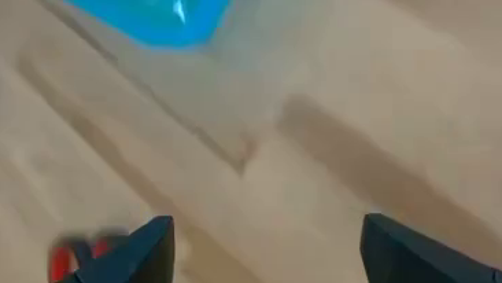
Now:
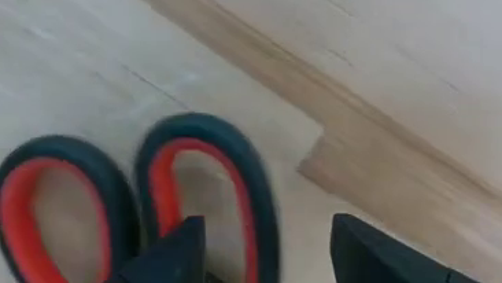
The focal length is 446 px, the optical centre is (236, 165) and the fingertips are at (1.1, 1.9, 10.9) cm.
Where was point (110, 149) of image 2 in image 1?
[90, 243]
